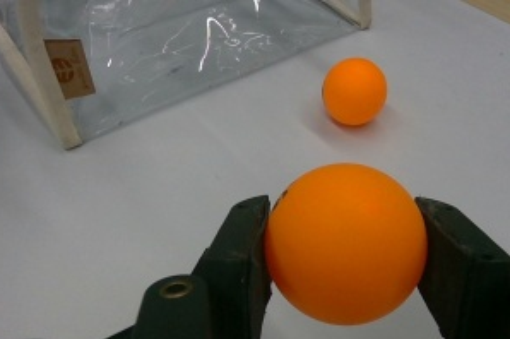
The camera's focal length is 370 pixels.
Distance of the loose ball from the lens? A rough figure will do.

Roughly 215 millimetres

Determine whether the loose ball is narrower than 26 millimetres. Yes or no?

No

